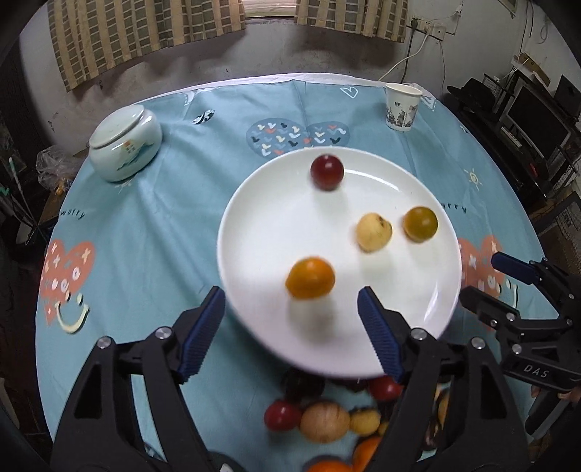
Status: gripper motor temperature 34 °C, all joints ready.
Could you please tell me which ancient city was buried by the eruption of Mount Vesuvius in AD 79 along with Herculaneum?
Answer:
The city of Pompeii was buried along with Herculaneum.
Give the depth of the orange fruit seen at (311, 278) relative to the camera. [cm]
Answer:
approximately 17.5 centimetres
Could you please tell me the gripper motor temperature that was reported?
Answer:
The reported gripper motor temperature is 34 °C.
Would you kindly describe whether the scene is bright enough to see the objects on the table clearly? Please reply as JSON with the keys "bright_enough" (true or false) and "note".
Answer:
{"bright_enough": true, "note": "The tabletop is well lit and its objects are clearly visible."}
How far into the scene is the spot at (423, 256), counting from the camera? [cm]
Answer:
approximately 22.0 centimetres
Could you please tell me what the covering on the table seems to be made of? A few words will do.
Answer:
Fabric or cloth-like material
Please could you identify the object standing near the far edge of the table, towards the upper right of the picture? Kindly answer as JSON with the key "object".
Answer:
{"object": "white cup with a printed design"}
